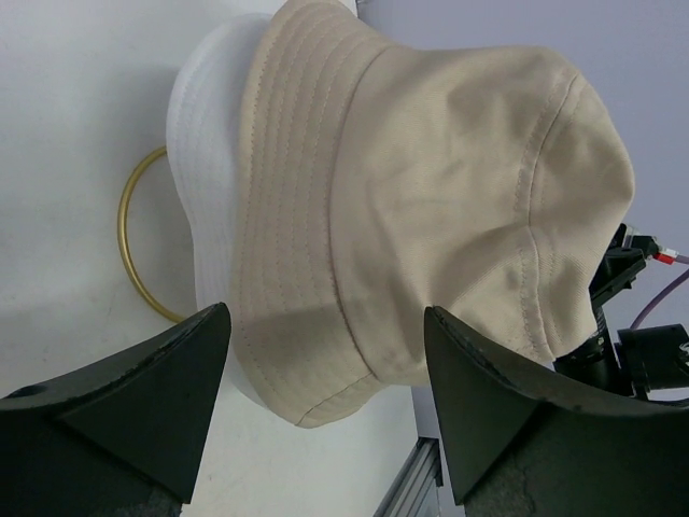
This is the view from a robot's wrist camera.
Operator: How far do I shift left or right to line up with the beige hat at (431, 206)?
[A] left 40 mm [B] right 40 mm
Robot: [B] right 40 mm
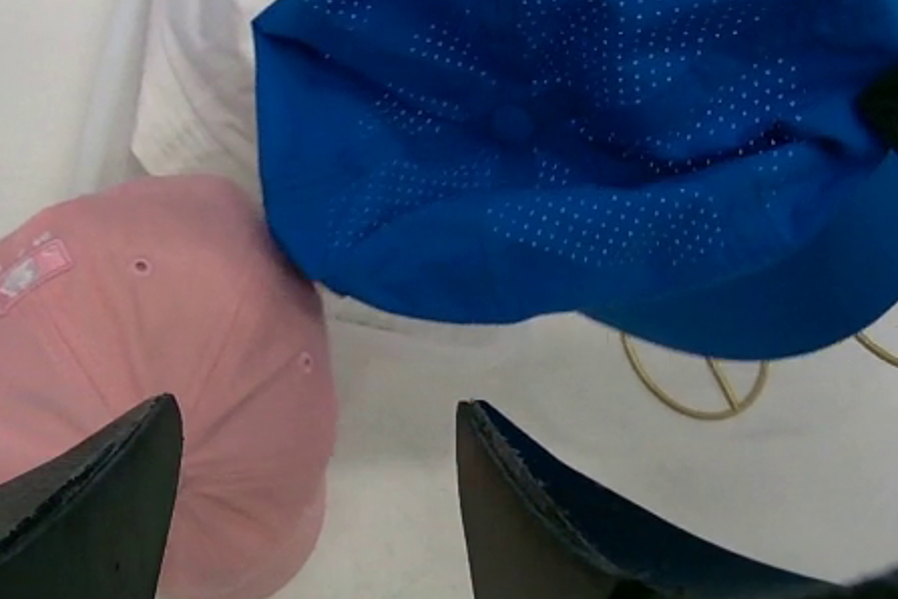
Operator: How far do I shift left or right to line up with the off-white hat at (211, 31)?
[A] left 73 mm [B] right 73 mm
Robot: [A] left 73 mm
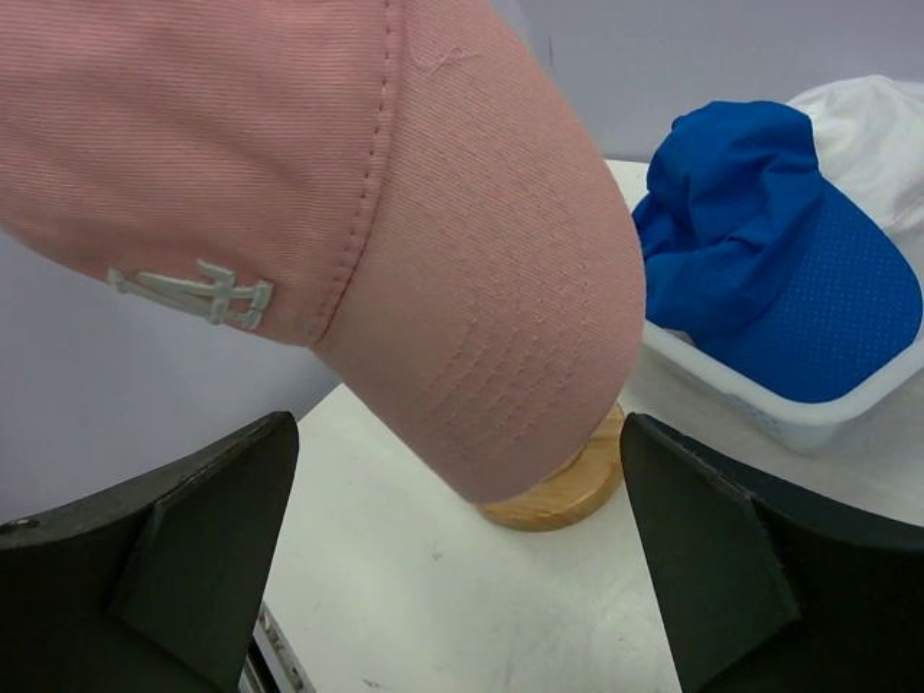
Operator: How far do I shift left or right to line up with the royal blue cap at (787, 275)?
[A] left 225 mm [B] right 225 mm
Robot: [B] right 225 mm
